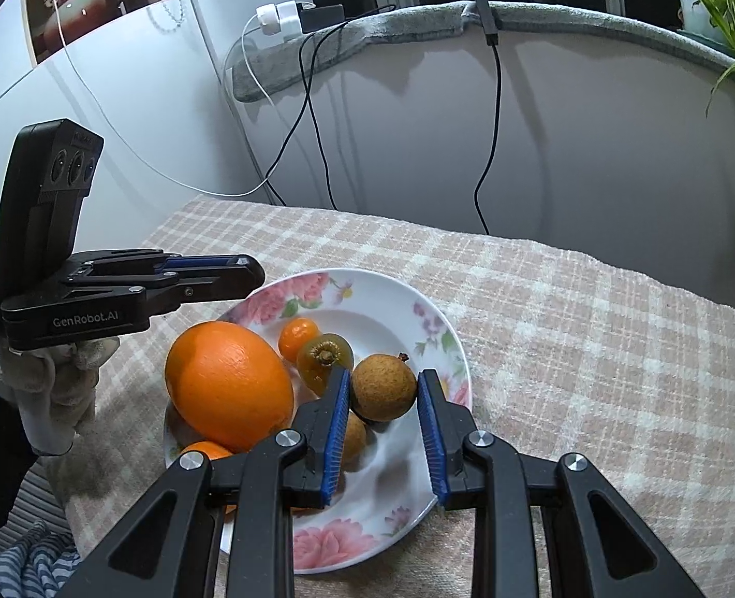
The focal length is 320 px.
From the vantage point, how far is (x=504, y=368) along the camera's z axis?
16.8 cm

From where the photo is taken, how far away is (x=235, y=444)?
0.133m

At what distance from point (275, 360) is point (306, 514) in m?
0.080

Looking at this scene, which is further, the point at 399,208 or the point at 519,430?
the point at 399,208

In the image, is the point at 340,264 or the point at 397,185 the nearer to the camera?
the point at 340,264

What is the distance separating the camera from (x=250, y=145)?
21.97 inches

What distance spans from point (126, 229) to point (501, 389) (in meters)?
0.567

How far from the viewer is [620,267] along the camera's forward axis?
0.316m

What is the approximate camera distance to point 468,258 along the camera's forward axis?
0.235 metres

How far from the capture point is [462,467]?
0.228 ft

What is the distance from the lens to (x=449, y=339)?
6.07 inches

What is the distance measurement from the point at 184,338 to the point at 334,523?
0.118m

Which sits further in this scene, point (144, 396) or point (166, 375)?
point (144, 396)

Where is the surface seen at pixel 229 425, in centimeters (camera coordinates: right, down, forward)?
(-6.4, 5.8, 13.0)

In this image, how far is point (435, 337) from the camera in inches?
6.35

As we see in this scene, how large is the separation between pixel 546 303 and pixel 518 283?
27 mm

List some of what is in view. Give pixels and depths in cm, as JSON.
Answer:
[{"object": "floral plate", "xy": [378, 302], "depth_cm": 19.1}, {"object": "brown longan", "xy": [384, 387], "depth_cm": 11.1}]

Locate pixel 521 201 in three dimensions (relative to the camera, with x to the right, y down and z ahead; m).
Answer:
(0.192, -0.122, 0.354)
